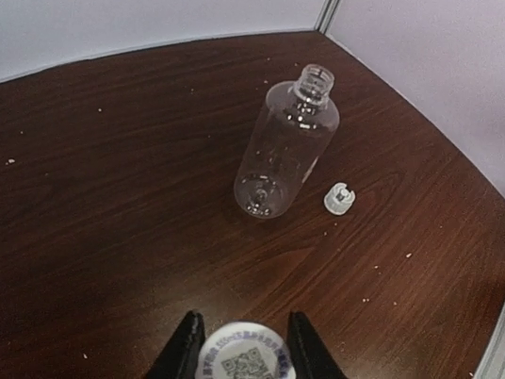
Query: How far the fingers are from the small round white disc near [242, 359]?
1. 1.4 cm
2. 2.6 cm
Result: 1.
